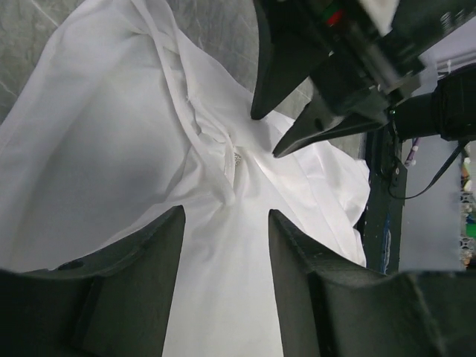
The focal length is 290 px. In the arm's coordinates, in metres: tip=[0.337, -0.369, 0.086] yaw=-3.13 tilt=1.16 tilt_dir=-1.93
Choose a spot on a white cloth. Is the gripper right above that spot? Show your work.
White cloth: pixel (128, 124)
Where the gripper would land: (167, 216)
Gap right in the image ≈ -0.031 m
Gap up in the image ≈ 0.058 m
Image right, in the arm's axes = (cos(yaw), sin(yaw)) = (cos(-3.13), sin(-3.13)) = (-1.000, -0.012)
Image up, in the arm's axes = (-sin(yaw), cos(yaw)) = (0.012, -1.000)
Move = gap right × image right + gap up × image up = -0.031 × (-1.000, -0.012) + 0.058 × (0.012, -1.000) = (0.032, -0.058) m
Target = tip + move = (0.337, -0.369) + (0.032, -0.058) = (0.369, -0.427) m
Length of the move = √(0.032² + (-0.058)²) = 0.066 m
Lined up (within 0.02 m)? 0.066 ≥ 0.02, so no
